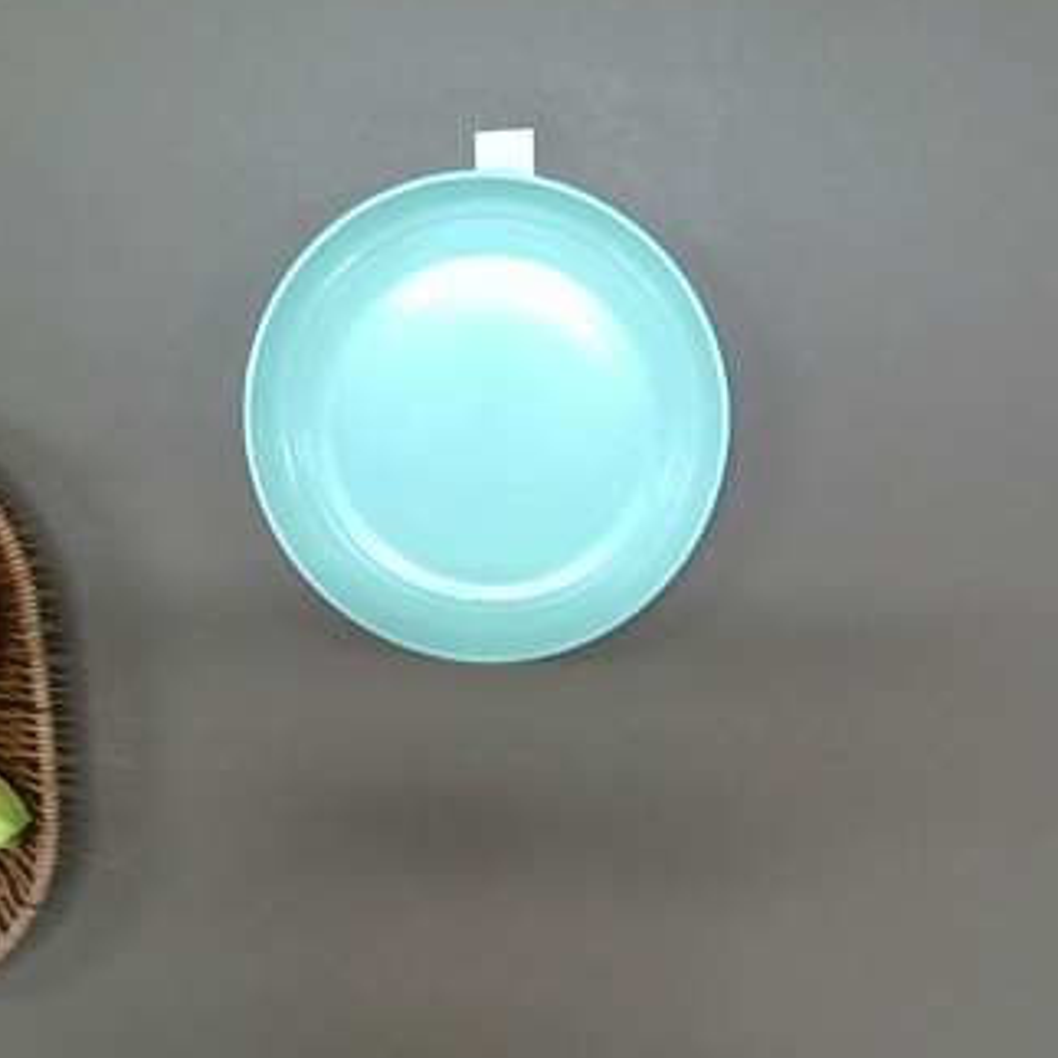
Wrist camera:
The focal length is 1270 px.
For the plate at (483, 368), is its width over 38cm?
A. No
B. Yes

A

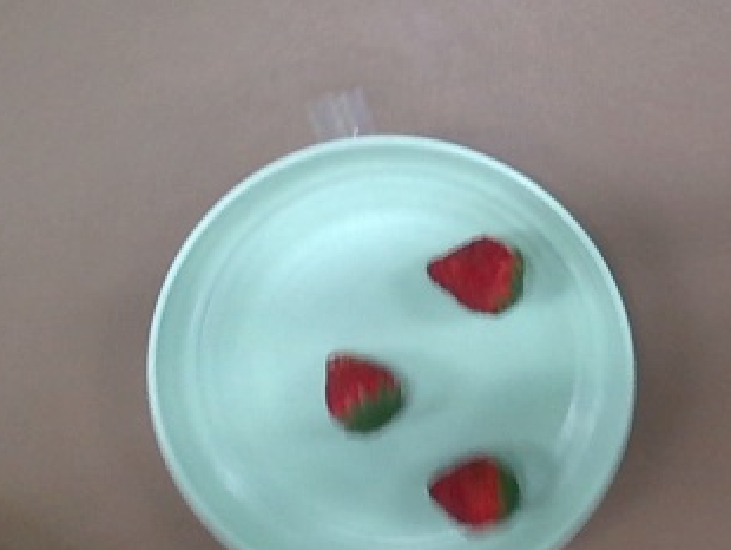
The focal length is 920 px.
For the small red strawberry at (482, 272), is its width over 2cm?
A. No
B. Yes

B

